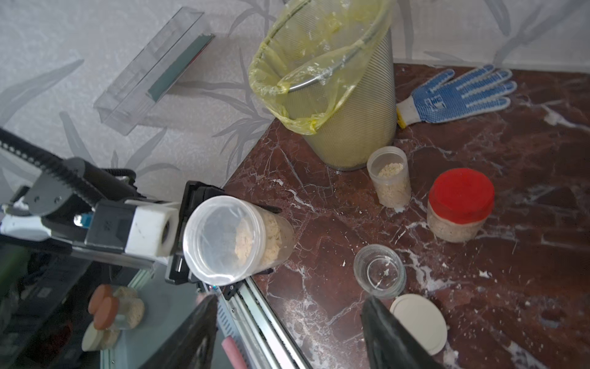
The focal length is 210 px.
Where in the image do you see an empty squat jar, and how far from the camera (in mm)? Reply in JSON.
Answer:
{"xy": [379, 271], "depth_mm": 406}

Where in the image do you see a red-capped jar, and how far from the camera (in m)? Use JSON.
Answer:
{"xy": [460, 204], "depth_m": 0.276}

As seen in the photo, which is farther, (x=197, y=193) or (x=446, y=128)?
(x=446, y=128)

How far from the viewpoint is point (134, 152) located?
651mm

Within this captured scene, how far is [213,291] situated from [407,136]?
64.1 centimetres

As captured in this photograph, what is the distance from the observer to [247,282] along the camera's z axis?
551 millimetres

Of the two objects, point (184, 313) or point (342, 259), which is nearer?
point (342, 259)

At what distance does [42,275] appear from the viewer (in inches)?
63.79

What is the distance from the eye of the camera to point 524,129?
1.260ft

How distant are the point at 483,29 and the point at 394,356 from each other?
2.175ft

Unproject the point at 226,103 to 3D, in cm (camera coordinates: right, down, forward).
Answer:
(-22.4, -28.0, 75.6)

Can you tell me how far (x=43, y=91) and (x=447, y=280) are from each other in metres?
0.931

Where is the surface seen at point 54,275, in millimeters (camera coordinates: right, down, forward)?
(-1890, 672, 1671)

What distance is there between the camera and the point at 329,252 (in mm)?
472

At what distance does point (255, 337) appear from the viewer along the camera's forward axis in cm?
47.6

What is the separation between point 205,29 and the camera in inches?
21.85

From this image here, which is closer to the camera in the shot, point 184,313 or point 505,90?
point 505,90

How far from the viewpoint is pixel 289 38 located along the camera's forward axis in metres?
0.463

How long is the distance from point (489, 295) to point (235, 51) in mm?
852
